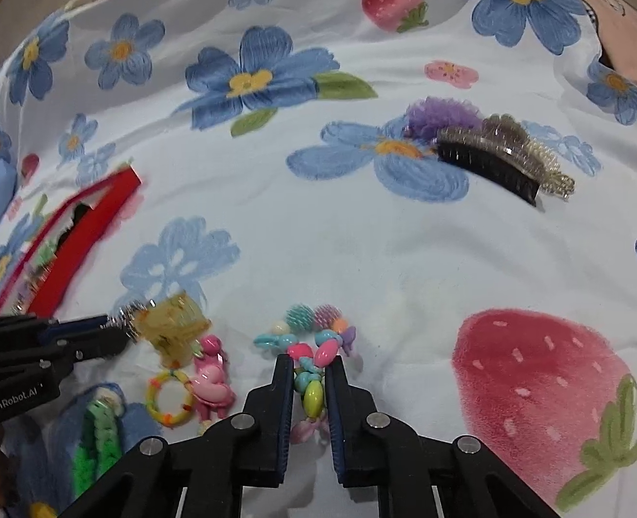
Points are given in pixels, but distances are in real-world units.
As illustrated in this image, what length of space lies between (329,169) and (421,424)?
0.595ft

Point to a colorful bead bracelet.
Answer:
[312, 342]

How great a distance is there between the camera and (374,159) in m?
0.215

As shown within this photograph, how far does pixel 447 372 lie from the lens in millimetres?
112

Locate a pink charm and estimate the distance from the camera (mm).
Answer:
(212,386), 125 mm

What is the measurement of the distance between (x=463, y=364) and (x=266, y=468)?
3.61 inches

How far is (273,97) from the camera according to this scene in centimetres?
36.7

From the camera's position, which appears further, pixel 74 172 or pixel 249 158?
pixel 74 172

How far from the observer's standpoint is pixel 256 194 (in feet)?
0.749

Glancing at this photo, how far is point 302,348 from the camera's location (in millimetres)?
123

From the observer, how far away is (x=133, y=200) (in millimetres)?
294

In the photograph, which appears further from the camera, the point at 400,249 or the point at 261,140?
the point at 261,140

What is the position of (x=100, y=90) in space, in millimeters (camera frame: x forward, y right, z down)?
(424, -440, -364)

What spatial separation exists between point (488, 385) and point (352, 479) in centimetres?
7.5

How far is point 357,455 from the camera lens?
6.5 centimetres

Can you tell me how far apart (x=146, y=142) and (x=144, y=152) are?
0.129 feet

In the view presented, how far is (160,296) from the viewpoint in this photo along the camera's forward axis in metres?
0.188

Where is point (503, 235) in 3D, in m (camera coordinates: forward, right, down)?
(0.156, 0.111, -0.016)

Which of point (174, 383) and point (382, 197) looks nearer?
point (174, 383)
